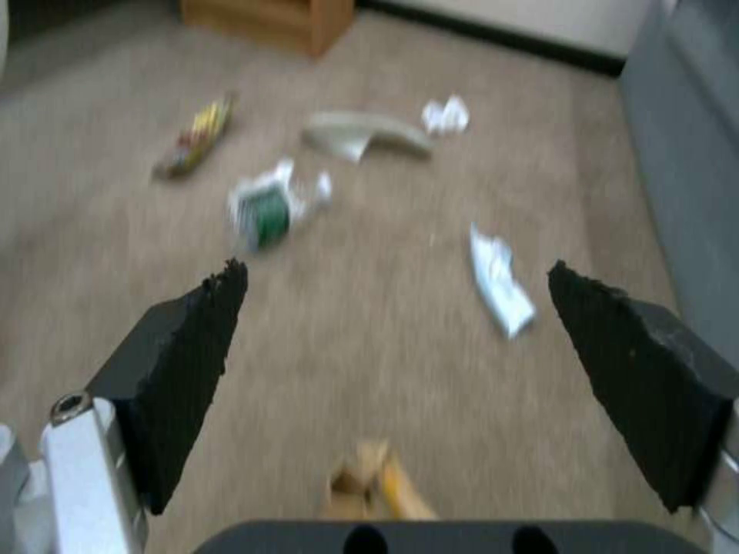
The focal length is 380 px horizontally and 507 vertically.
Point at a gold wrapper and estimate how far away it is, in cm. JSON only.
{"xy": [195, 135], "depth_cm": 69.1}
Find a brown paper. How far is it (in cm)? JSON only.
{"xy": [377, 481], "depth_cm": 32.4}
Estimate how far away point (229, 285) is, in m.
0.109
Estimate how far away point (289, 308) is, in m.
0.511
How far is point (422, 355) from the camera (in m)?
0.486
